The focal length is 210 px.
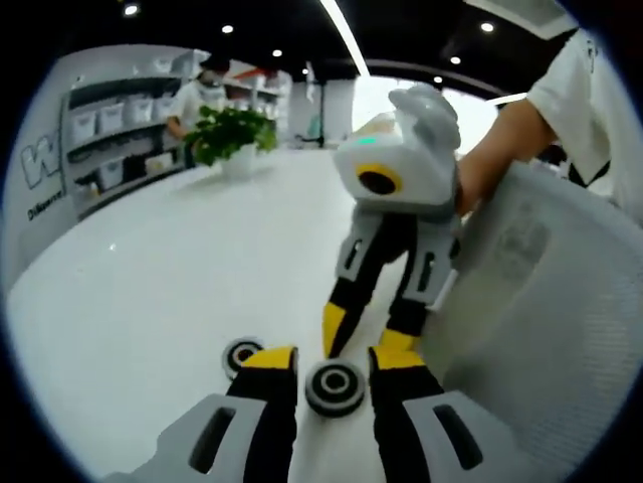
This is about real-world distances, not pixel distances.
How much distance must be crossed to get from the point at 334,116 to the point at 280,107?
1.358 metres

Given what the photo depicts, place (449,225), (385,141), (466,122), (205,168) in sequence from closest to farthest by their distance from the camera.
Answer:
(385,141) → (449,225) → (205,168) → (466,122)

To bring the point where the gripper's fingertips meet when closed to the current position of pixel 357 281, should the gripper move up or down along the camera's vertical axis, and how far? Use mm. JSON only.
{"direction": "up", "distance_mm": 34}

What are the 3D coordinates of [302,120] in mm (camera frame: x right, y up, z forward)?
(-590, 2923, 4269)

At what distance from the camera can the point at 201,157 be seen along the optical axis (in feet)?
2.064

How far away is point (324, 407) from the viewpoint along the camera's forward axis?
112 mm

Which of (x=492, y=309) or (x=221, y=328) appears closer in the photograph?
(x=492, y=309)

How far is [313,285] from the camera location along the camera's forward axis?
245 millimetres

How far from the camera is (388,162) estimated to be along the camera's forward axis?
10.3 cm

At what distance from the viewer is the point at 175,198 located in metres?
0.546

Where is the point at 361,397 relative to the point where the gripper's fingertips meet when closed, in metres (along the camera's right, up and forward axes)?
(0.019, -0.045, 0.005)

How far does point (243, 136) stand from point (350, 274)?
68.3 centimetres

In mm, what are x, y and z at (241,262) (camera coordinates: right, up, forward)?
(-119, -20, 277)

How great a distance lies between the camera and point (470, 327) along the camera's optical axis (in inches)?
6.43

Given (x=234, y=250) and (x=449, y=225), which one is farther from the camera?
(x=234, y=250)

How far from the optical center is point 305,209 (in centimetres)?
45.2

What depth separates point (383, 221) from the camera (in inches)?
6.24

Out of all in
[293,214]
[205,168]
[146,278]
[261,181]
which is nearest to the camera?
[146,278]

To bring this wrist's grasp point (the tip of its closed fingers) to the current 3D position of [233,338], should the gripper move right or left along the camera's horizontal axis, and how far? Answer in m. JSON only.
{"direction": "left", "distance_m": 0.091}

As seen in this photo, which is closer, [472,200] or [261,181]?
[472,200]

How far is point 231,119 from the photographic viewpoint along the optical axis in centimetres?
58.5

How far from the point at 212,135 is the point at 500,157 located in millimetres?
777

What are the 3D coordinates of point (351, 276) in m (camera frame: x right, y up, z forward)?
(0.017, -0.021, 0.161)

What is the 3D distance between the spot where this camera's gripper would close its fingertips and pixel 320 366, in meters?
0.037

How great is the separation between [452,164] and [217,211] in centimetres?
46.9

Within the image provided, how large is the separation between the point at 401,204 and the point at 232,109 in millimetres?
779

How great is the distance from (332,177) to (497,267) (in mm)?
657
